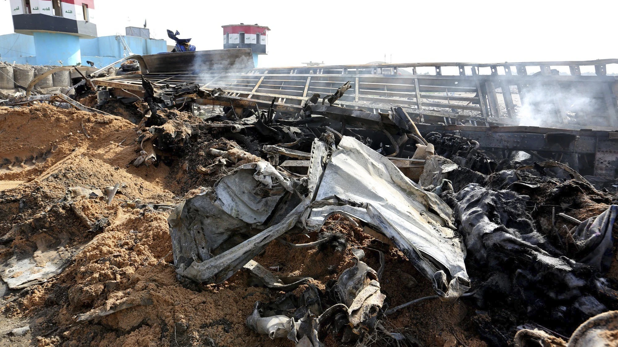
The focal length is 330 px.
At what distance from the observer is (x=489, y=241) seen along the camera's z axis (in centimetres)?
256

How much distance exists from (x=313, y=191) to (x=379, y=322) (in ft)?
3.56

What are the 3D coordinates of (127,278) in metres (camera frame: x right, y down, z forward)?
(-1.70, 0.98, 3.08)

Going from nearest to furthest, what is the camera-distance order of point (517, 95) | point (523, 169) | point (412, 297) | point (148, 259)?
point (412, 297) → point (148, 259) → point (523, 169) → point (517, 95)

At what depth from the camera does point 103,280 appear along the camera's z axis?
3.06 meters

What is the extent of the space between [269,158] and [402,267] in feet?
9.95

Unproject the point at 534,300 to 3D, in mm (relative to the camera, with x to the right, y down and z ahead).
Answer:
(1603, 904, 2330)

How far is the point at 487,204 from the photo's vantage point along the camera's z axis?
9.53 feet

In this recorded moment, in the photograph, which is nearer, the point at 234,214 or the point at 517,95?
the point at 234,214

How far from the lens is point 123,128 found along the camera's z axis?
24.7 ft

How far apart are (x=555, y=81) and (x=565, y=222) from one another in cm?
784

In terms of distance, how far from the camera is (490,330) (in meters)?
2.38

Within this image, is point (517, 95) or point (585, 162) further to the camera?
point (517, 95)

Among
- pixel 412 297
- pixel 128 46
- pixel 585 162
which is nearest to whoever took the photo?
pixel 412 297

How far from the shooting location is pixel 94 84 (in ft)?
36.6

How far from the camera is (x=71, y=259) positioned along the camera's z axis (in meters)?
3.63

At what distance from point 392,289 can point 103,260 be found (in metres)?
2.82

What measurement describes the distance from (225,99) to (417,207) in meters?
7.29

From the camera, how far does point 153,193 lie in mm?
5617

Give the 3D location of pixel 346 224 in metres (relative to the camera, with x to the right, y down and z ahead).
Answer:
(0.45, 0.60, 3.86)

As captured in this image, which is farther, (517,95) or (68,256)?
(517,95)

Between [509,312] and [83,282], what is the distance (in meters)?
3.61

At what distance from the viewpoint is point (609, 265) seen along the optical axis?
2301 mm
